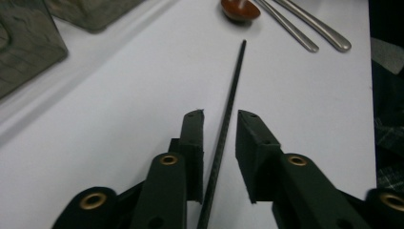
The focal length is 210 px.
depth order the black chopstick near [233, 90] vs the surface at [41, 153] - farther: the black chopstick near [233, 90]
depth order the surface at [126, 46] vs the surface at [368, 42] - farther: the surface at [368, 42]
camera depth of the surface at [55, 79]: 17 centimetres
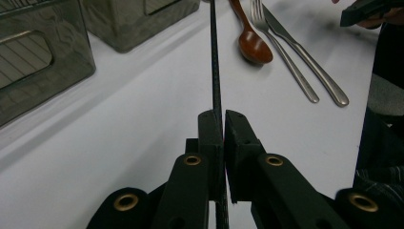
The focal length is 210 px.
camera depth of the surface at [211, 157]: 8 centimetres
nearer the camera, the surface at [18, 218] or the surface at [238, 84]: the surface at [18, 218]
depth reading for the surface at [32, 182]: 14 centimetres
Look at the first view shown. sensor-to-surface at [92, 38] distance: 20 centimetres
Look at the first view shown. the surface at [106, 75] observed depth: 18 centimetres
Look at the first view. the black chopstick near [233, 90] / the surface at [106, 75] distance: 11 centimetres
